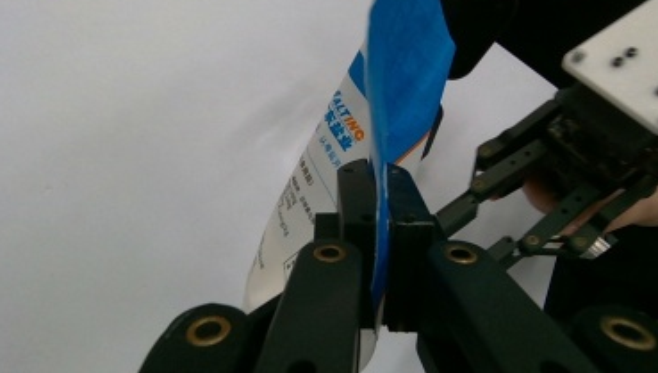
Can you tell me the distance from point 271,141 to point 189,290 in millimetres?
135

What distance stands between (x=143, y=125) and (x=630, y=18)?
11.81 inches

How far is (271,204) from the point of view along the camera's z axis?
29.2 cm

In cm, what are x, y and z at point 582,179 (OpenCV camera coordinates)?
(14.3, -0.4, 21.6)

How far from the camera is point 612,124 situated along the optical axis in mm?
187

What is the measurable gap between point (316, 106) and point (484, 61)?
0.899 feet

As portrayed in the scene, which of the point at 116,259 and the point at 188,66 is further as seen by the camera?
the point at 188,66

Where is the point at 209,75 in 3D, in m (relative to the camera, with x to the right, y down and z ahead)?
(-0.103, -0.095, 0.334)

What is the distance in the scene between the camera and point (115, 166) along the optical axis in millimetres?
265

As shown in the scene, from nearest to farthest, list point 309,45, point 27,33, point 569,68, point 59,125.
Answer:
point 569,68 < point 59,125 < point 27,33 < point 309,45

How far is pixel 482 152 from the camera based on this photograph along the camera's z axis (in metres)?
0.236

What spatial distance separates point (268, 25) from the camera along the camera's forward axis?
0.394 m

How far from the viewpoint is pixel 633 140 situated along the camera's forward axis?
181 mm

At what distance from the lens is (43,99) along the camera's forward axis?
27.2cm

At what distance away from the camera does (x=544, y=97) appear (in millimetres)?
512

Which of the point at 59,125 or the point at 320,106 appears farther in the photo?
the point at 320,106

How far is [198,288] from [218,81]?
7.09 inches

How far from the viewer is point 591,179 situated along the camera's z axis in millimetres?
212

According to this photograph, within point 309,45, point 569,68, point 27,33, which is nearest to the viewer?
point 569,68

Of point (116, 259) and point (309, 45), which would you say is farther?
point (309, 45)

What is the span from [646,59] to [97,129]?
12.67 inches

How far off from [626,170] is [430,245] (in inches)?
7.19

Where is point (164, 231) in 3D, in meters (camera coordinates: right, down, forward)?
(-0.108, 0.029, 0.255)
